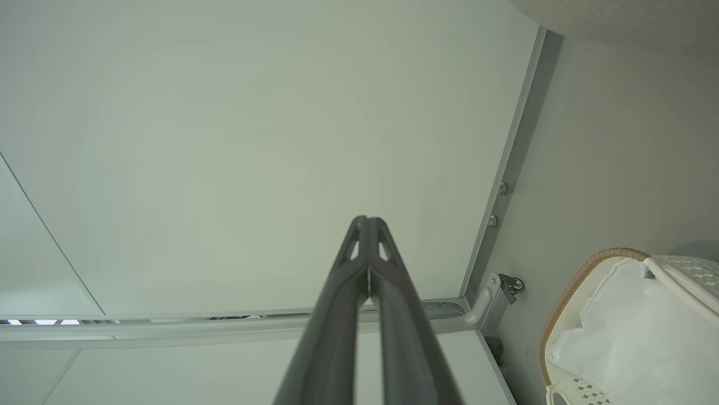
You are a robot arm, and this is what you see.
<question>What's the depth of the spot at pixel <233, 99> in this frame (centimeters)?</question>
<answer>56.4</answer>
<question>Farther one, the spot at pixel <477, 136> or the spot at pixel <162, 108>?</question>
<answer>spot at pixel <477, 136></answer>
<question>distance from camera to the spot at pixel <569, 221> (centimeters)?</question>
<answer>56.9</answer>
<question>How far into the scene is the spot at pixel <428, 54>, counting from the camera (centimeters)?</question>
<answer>55.3</answer>
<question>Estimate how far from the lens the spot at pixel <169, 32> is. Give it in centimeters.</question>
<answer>49.0</answer>
